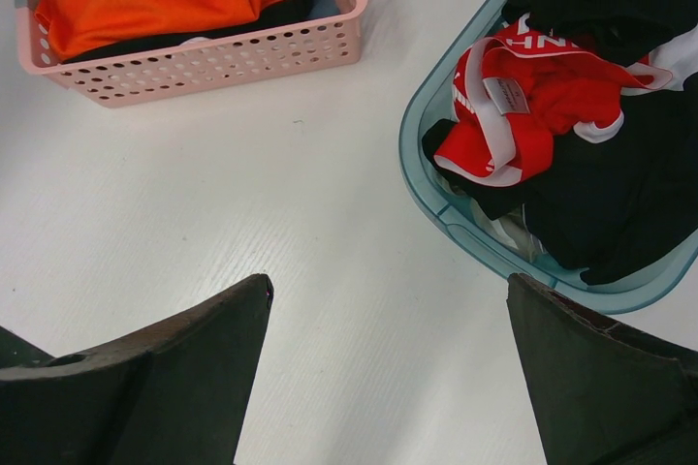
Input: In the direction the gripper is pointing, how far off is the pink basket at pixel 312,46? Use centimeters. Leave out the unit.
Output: 29.4
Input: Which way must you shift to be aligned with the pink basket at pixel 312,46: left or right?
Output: left
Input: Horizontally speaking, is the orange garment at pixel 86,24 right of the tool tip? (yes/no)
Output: No.
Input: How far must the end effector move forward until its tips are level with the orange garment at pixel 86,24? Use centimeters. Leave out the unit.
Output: 28.9
